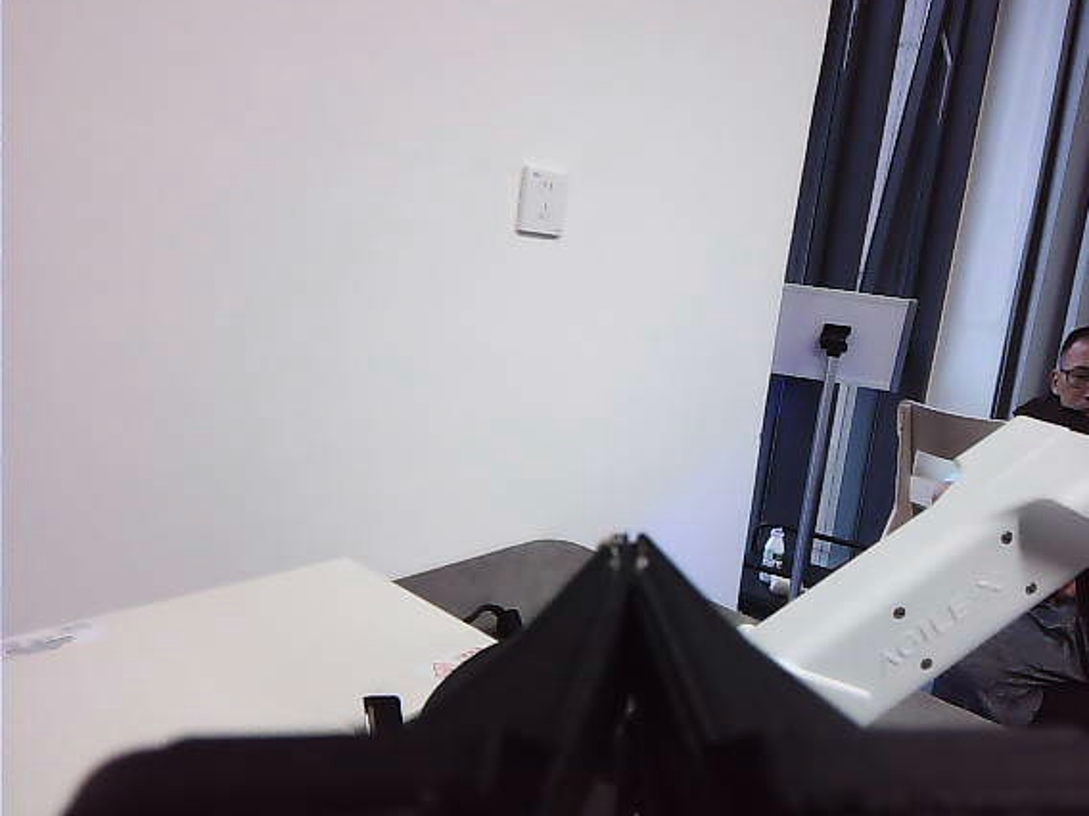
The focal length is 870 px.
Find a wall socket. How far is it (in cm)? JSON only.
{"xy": [541, 202], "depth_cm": 122.1}
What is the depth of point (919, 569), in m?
0.322
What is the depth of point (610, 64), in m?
1.271
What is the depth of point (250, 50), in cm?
84.7
